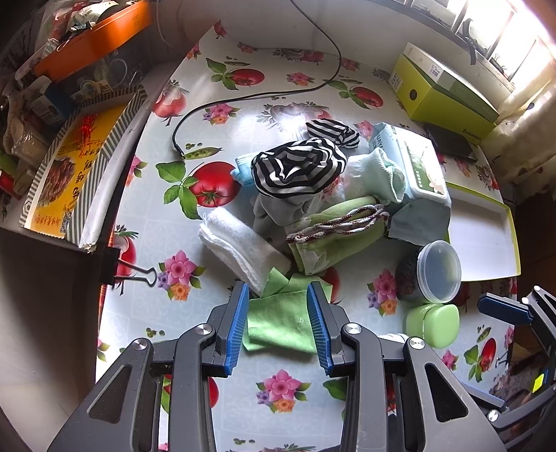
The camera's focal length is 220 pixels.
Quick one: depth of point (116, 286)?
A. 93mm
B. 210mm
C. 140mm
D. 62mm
B
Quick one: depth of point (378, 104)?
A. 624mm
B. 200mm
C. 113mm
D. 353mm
D
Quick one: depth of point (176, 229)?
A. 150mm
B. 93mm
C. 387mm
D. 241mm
D
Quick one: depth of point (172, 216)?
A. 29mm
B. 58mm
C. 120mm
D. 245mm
D
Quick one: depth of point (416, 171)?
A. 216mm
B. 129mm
A
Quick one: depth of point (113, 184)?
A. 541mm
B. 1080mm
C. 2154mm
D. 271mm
D
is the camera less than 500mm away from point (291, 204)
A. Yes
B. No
A
